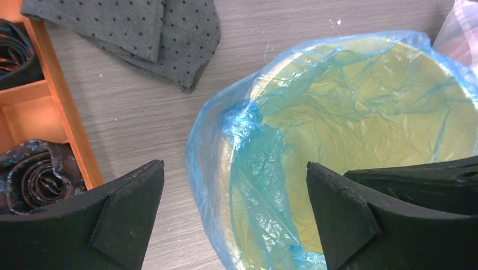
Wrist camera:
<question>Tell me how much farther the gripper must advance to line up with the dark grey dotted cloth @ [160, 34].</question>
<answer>25.0 cm.</answer>
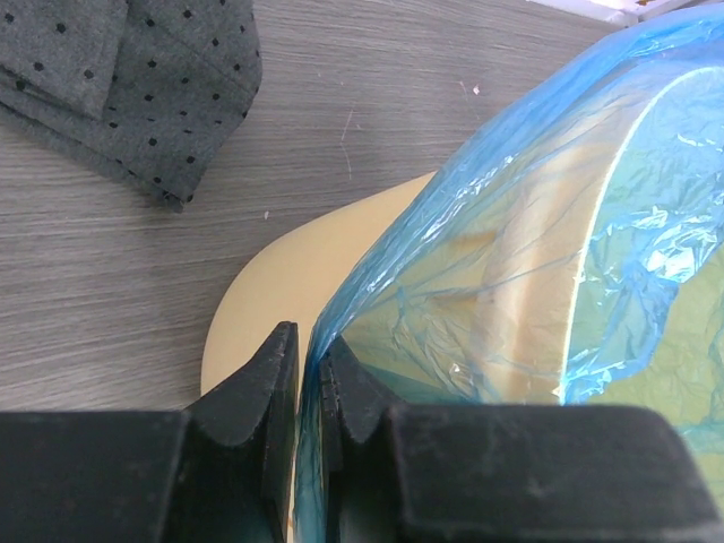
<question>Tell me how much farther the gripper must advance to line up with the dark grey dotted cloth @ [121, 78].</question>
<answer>16.9 cm.</answer>
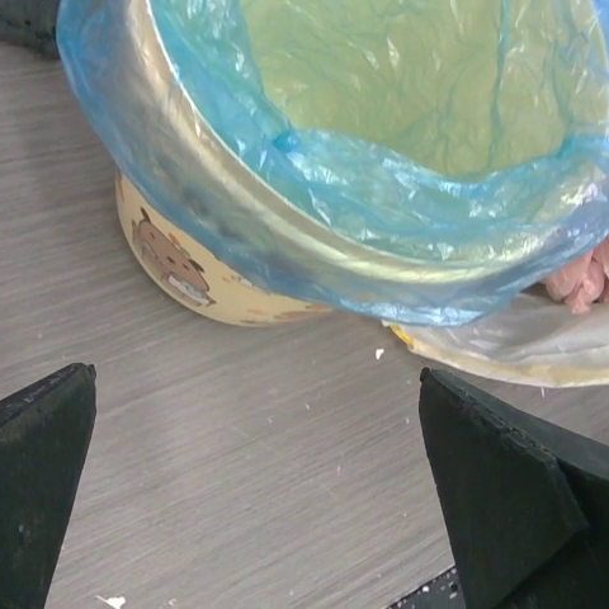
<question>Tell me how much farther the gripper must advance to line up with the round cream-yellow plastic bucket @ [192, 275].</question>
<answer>15.5 cm.</answer>
